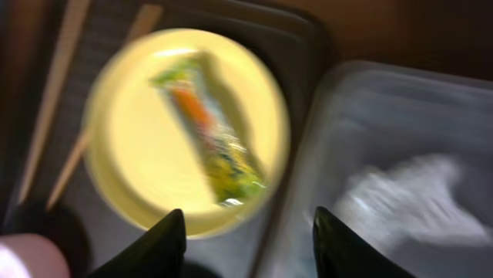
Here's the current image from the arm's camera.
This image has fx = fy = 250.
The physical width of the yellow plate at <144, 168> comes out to 187 mm.
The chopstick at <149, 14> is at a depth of 250 mm.
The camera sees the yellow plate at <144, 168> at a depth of 246 mm.
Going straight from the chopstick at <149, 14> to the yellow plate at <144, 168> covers 155 mm.
